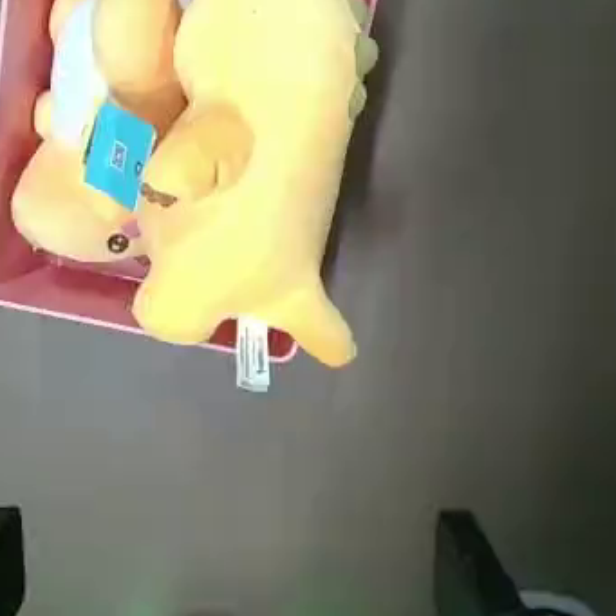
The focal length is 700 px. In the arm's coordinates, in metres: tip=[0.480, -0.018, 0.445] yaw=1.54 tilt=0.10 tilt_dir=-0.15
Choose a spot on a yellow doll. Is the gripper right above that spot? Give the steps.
Yellow doll: pixel (273, 47)
Spot straight below the gripper: (269, 274)
Gap right in the picture ≈ 0.002 m
Gap up in the picture ≈ 0.131 m
Picture right, in the arm's axes = (cos(yaw), sin(yaw)) = (cos(1.54), sin(1.54)) = (0.031, 1.000)
Picture up, in the arm's axes = (-sin(yaw), cos(yaw)) = (-1.000, 0.031)
Move = gap right · picture right + gap up · picture up = 0.002 · (0.031, 1.000) + 0.131 · (-1.000, 0.031) = (-0.131, 0.006) m
Goal = tip + move = (0.480, -0.018) + (-0.131, 0.006) = (0.349, -0.012) m
Length of the move = √((-0.131)² + 0.006²) = 0.131 m
Lined up (within 0.02 m)? 0.131 ≥ 0.02, so no
